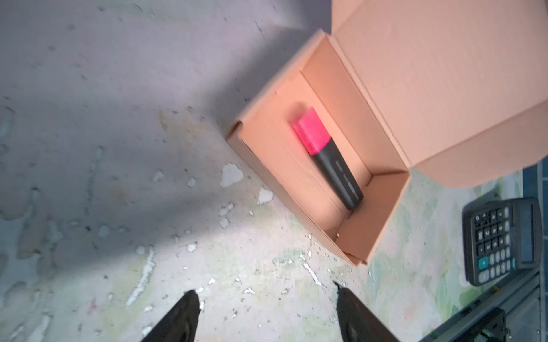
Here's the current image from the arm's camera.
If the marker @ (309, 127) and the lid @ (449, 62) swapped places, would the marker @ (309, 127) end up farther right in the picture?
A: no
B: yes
B
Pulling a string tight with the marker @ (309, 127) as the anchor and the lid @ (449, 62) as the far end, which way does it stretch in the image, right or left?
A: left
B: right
B
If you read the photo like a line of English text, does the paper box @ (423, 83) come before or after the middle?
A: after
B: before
A
